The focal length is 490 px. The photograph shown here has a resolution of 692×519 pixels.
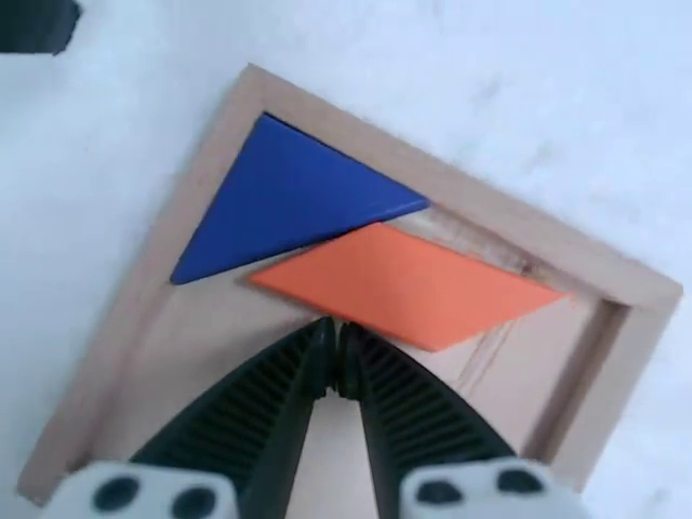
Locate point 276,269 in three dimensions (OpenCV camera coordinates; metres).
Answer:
(-0.020, 0.002, 0.120)

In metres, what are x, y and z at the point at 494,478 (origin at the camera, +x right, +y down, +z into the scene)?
(0.021, 0.033, 0.075)

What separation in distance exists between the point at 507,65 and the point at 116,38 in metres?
0.105

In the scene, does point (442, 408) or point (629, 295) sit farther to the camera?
point (629, 295)

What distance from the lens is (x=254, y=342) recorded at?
125mm

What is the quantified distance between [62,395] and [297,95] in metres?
0.098

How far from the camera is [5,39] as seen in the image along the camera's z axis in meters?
0.100

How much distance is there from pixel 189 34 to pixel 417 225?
80 millimetres

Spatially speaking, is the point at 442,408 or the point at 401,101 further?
the point at 401,101

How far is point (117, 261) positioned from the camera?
128mm

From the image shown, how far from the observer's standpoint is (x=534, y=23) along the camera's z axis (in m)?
0.129

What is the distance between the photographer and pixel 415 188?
0.393 feet

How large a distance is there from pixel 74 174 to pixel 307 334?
0.076 meters

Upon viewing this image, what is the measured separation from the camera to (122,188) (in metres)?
0.129

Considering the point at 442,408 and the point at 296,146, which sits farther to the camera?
the point at 296,146

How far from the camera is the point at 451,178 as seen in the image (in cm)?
12.0

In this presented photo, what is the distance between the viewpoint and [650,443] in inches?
4.80

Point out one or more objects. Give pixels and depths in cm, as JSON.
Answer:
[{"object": "wooden tray", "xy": [487, 211], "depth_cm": 11.9}]
